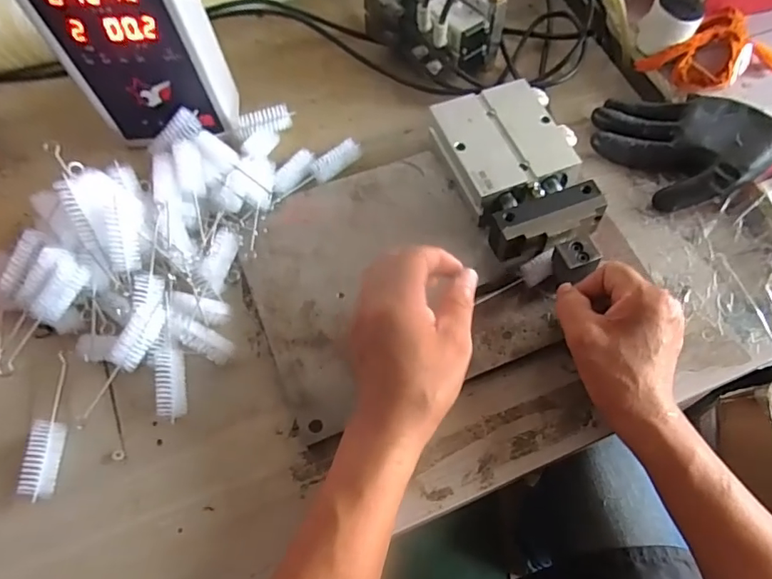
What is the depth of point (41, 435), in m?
0.366
